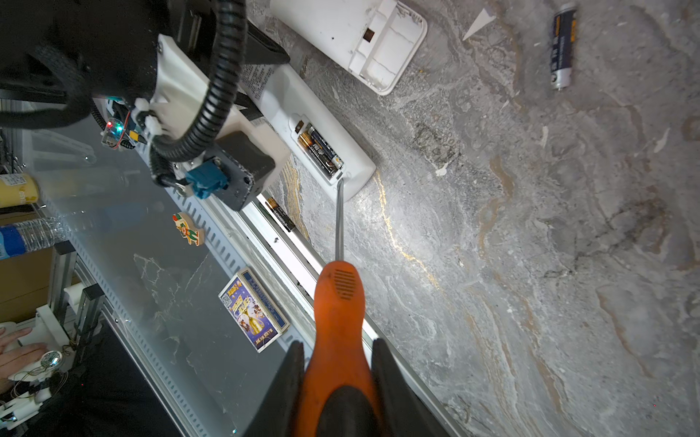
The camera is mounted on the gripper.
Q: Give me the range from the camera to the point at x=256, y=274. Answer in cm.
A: around 31.3 centimeters
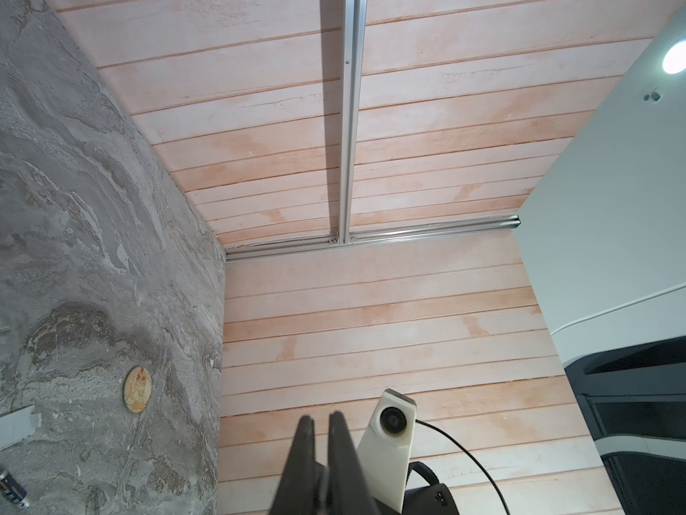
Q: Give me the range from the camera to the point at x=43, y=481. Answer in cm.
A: around 24.6 centimeters
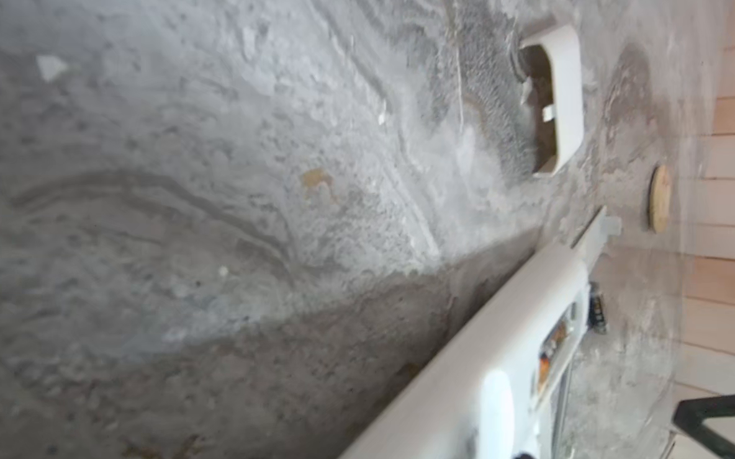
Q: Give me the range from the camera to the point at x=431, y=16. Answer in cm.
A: around 12.6 centimeters
